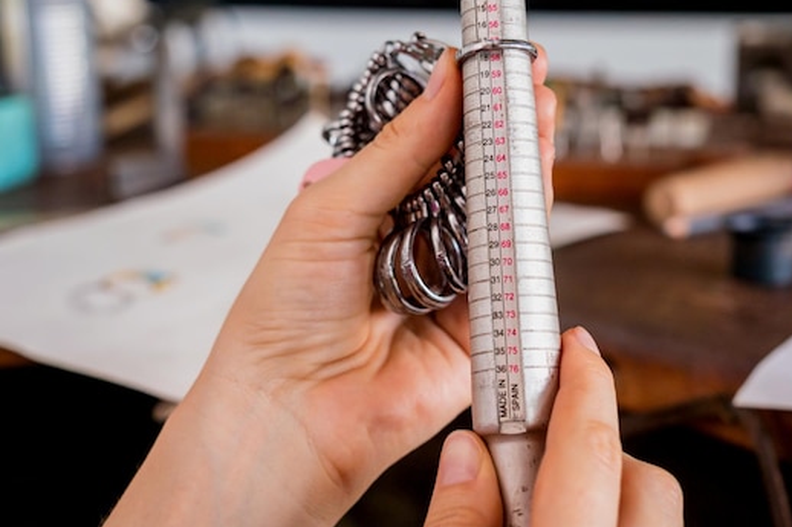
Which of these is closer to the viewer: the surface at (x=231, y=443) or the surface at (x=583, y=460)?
the surface at (x=583, y=460)

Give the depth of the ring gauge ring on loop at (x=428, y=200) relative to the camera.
about 0.452 m

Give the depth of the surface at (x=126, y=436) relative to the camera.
about 0.545 m

